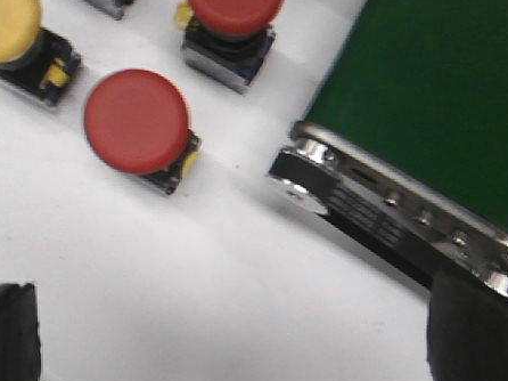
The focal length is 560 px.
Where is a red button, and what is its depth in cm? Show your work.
Position in the image: (137, 120)
Opposite edges: (84, 122), (188, 122)
Apparent size = 188 - 84 = 104 px
True size ≈ 3.7 cm
Depth = focal length · true size / apparent size = 560 · 3.7 / 104 = 19.9 cm
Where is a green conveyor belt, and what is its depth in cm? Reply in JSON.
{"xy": [461, 80], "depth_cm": 21.2}
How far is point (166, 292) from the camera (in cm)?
26.4
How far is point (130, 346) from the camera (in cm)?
25.9
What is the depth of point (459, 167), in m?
0.207
